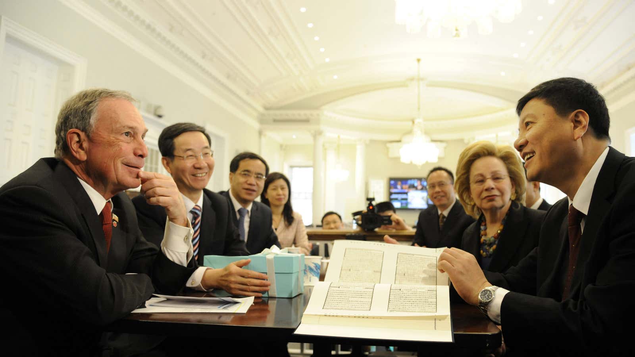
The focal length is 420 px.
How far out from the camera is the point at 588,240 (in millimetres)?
1036

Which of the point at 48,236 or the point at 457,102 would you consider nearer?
the point at 48,236

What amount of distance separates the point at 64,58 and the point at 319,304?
13.2 feet

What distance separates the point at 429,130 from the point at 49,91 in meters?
9.51

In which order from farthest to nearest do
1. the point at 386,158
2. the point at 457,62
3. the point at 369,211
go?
1. the point at 386,158
2. the point at 457,62
3. the point at 369,211

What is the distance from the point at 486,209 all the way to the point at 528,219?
0.19 m

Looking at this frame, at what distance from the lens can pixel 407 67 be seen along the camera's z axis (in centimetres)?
814

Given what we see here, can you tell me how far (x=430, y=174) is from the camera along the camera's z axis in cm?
363

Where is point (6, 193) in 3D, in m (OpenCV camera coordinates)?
(-0.77, 0.04, 1.03)

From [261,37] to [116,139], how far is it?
5.47 metres

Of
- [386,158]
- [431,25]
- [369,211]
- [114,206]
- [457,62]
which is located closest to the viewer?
[114,206]

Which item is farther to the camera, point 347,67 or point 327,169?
point 327,169

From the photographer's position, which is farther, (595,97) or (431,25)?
(431,25)

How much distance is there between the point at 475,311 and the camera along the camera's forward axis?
116cm

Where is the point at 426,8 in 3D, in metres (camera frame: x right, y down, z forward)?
(1.14, -1.79, 4.37)

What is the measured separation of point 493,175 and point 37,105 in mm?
4051

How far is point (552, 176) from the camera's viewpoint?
123cm

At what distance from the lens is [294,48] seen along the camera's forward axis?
275 inches

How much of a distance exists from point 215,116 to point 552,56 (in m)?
5.80

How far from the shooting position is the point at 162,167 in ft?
19.0

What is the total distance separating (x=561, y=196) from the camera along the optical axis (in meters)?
8.75

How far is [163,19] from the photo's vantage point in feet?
17.1

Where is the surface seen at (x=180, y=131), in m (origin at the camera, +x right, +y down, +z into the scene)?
(-0.70, -0.24, 2.11)
